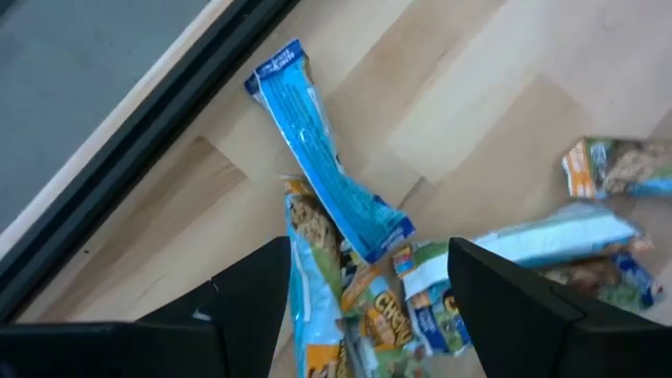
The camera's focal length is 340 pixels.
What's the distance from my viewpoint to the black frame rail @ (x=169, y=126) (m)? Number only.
0.193

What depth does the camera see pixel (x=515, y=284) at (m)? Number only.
0.072

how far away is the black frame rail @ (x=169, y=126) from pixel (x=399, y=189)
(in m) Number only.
0.138

